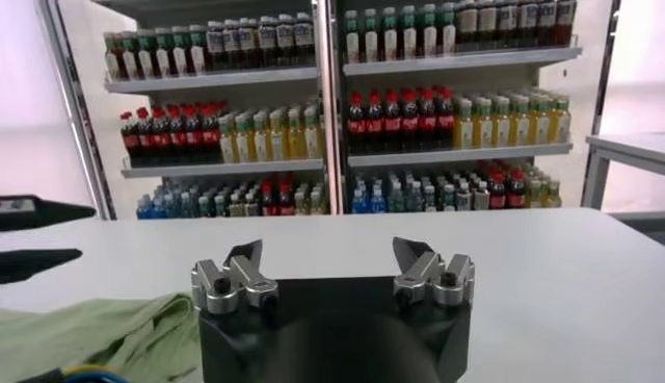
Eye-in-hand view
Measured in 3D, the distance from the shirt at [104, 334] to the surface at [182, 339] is 0.3 feet.
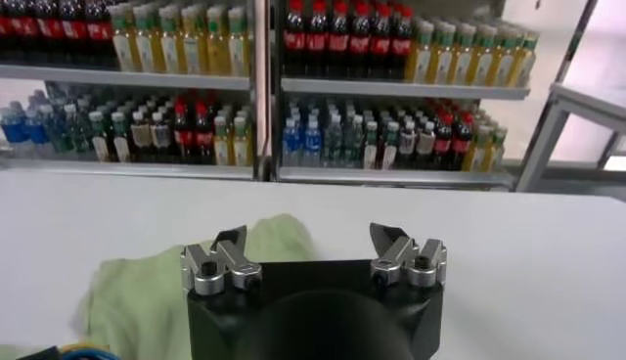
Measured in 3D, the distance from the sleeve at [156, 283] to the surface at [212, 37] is 3.3 feet.
